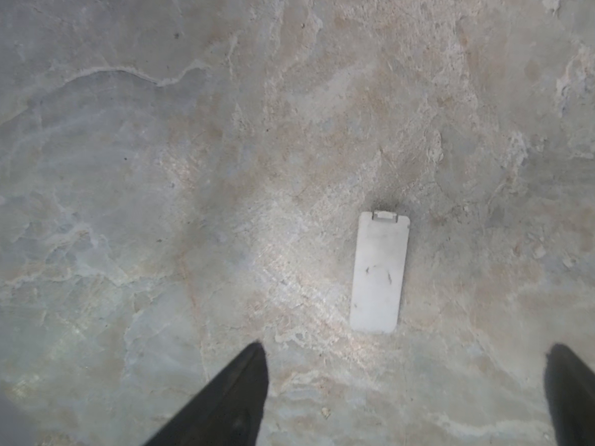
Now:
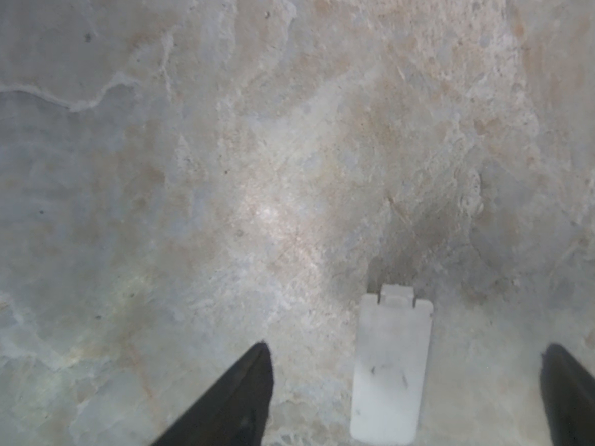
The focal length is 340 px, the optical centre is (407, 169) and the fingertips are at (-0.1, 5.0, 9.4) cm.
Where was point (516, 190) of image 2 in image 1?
[464, 144]
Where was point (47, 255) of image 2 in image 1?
[125, 192]
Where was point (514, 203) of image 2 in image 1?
[463, 153]
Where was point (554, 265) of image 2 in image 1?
[490, 196]
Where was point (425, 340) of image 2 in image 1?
[404, 245]
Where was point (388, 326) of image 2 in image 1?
[379, 234]
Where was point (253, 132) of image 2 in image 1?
[288, 103]
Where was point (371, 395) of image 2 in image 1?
[365, 290]
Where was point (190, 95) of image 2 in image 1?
[246, 76]
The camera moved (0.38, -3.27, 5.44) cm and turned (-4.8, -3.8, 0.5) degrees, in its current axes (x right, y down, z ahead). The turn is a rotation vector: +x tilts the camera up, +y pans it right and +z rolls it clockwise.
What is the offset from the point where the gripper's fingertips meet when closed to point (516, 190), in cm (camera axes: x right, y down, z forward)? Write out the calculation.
In image 1: (464, 144)
Lens distortion: small
With the camera's turn undone = (464, 144) rotated by (4.8, 3.8, -0.5) degrees = (488, 114)
Parallax in y = 114 − 190 = -76 px
Pixels from centre = 114 − 169 = -55 px
Depth = (focal length × move down − pixels from centre × move ahead) / parallax = (340 × (-3.27) − (-55) × 5.44) / (-76) = (-1111.8 − (-299.2)) / (-76) = -812.6 / (-76) = 10.7 cm
Right of the camera = (x − centre x) × depth / focal length = (516 − 407) × 10.7 / 340 = 3.4 cm
Down from the camera = (y − centre y) × depth / focal length = (190 − 169) × 10.7 / 340 = 0.7 cm
From the fingertips = (right, down, depth) − fingertips = (3.4, 0.7, 10.7) − (-0.1, 5.0, 9.4) = (3.5, -4.3, 1.3) cm
Would closing now pinch that exact spot? no
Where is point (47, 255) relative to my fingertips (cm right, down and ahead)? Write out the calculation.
In image 1: (125, 192)
Lens distortion: small
With the camera's turn undone = (125, 192) rotated by (4.8, 3.8, -0.5) degrees = (162, 165)
Parallax in x = 162 − 47 = 115 px
Pixels from centre = 162 − 407 = -245 px
Depth = (focal length × move right − pixels from centre × move ahead) / parallax = (340 × 0.38 − (-245) × 5.44) / 115 = (129.2 − (-1332.8)) / 115 = 1462 / 115 = 12.7 cm
Right of the camera ≈ -13.5 cm
Down from the camera ≈ 3.0 cm
From the fingertips = (right, down, depth) − fingertips = (-13.5, 3.0, 12.7) − (-0.1, 5.0, 9.4) = (-13.4, -2.0, 3.3) cm
Would closing now pinch that exact spot? no
